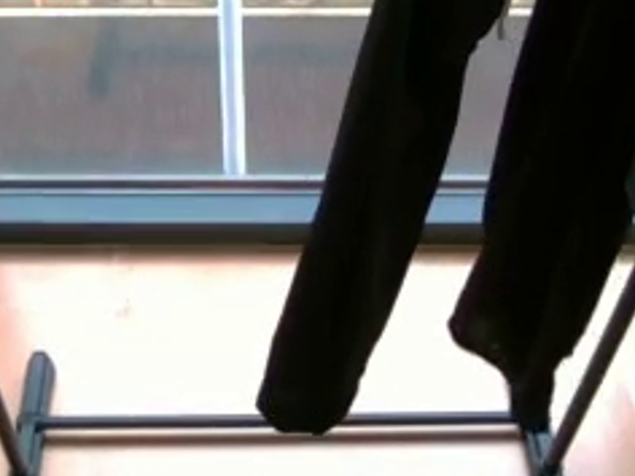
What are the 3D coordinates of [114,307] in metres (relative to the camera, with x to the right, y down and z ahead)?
(-0.359, 0.121, 1.522)

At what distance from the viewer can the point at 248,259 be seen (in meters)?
1.621

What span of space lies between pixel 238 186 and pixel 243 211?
5.6 cm

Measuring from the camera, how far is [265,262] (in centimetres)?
161.8

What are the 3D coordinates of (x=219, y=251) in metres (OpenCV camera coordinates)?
(-0.187, 0.023, 1.628)

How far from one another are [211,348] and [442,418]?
39.2 cm

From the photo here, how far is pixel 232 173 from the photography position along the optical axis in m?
1.582

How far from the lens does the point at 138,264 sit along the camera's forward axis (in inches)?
62.73

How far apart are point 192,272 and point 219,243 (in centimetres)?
7.8

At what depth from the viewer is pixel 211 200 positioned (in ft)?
5.333

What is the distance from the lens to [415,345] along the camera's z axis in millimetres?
1503

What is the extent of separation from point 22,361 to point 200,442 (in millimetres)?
335

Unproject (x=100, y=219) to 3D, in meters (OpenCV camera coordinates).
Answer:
(-0.399, -0.036, 1.578)

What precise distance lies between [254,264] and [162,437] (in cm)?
37.9

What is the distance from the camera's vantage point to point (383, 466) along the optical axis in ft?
4.438

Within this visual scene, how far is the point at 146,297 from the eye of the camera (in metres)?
1.546

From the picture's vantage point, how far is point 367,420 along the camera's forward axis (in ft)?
4.499
